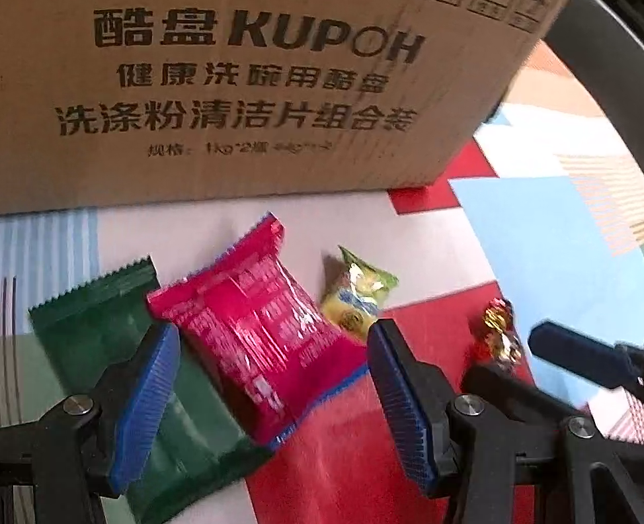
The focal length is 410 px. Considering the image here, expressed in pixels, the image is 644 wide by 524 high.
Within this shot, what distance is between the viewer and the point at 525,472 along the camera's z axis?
2.78 inches

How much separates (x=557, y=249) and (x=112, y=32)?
27.5cm

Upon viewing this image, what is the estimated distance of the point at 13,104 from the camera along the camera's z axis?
0.09 meters

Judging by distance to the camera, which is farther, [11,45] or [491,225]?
[491,225]

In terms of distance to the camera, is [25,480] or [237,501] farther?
[237,501]

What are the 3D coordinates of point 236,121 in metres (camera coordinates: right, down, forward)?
(-0.029, -0.048, 0.132)

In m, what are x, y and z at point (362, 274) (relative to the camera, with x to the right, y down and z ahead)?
(0.017, 0.006, 0.171)

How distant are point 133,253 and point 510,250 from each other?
8.02 inches

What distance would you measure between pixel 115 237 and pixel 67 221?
2.4 cm

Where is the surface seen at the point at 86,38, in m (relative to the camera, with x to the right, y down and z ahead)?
(-0.062, -0.059, 0.083)

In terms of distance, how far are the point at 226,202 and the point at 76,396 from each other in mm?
120

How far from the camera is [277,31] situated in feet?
0.34

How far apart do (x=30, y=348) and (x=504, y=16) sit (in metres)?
0.21

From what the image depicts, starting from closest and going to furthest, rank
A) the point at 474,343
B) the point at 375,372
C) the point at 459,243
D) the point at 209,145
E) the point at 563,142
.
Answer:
the point at 375,372 → the point at 209,145 → the point at 474,343 → the point at 459,243 → the point at 563,142

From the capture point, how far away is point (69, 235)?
14.8cm

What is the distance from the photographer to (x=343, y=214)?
198mm

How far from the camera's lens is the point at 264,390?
0.410 ft

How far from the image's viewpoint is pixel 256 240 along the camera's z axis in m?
0.15

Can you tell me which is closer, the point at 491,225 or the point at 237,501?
the point at 237,501

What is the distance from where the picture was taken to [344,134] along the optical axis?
15.6 centimetres

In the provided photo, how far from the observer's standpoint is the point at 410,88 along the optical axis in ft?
0.46

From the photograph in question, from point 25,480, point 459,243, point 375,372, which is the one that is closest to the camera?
point 25,480

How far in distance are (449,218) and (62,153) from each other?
0.634 ft
